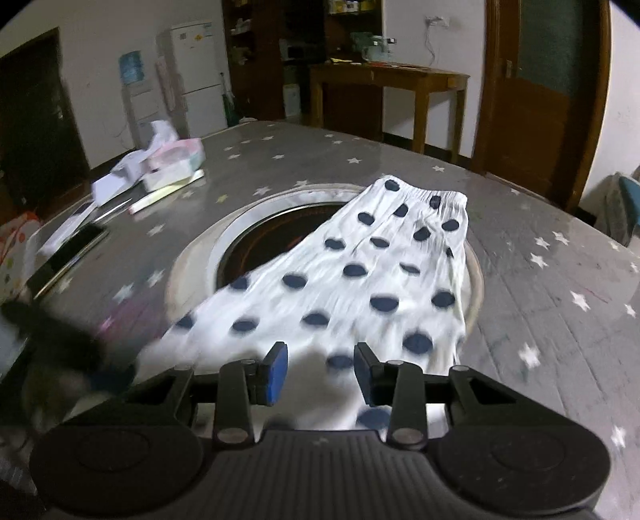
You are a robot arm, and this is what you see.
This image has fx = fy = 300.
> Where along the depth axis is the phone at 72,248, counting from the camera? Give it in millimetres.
330mm
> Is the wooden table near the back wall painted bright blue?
No, it is brown.
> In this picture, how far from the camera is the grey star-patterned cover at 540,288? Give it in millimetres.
249mm
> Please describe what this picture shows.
A black two-fingered gripper with blue tips is positioned before a spotted white cloth item lying on a table with a grey star-patterned cover, in a room with wooden doors and a refrigerator.
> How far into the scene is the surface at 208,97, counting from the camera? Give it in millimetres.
2655mm
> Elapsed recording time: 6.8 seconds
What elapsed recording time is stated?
The stated elapsed recording time is 6.8 seconds.
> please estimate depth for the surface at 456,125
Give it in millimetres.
1751mm
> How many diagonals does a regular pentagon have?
A regular pentagon has five diagonals.
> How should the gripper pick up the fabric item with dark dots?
Pinch a raised fold gently.
